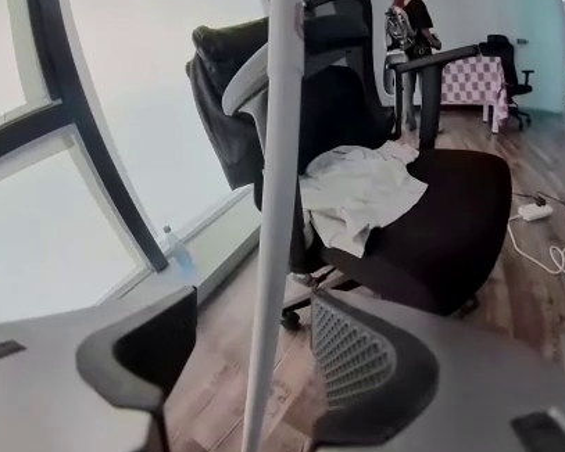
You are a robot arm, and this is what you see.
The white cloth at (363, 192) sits 44 cm from the camera.
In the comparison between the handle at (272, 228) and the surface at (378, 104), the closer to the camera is the handle at (272, 228).
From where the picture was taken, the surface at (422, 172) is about 48 cm away.
